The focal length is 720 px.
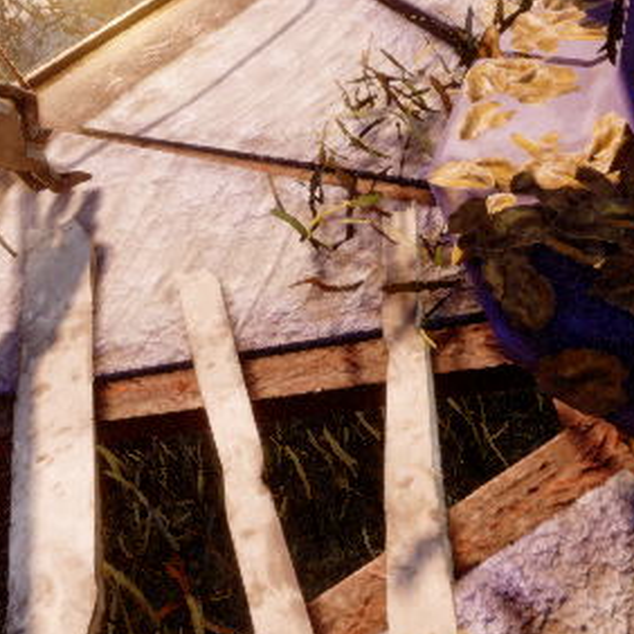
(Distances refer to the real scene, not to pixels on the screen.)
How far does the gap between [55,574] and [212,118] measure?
6.42 feet

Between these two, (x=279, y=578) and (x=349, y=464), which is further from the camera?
(x=349, y=464)

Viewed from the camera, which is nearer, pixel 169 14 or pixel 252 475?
pixel 252 475

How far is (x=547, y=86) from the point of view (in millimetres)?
1439

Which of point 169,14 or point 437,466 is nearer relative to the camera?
point 437,466

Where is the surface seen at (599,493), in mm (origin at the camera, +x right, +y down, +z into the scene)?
(546, 325, 1463)

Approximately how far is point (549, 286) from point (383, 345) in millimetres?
878

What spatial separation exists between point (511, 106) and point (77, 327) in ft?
5.17

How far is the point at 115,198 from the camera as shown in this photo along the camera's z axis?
2930 millimetres

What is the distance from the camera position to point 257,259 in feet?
7.70

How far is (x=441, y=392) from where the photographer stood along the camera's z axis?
1.88 m

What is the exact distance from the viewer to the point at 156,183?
288cm

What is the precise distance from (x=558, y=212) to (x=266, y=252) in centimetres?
129

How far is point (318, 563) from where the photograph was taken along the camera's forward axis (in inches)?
129

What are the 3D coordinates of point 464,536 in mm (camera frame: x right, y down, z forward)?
(299, 422, 1553)

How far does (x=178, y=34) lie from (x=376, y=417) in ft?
7.64

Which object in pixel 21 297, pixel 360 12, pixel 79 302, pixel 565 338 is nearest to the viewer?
pixel 565 338

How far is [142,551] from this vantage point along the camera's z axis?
141 inches

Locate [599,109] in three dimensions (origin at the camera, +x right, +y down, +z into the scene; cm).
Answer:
(55, -41, 134)

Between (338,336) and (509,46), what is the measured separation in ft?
2.88

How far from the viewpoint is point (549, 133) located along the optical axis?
4.49 feet

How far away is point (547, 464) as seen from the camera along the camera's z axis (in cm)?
157

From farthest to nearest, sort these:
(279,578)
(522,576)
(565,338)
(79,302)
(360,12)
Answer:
(360,12)
(79,302)
(279,578)
(522,576)
(565,338)
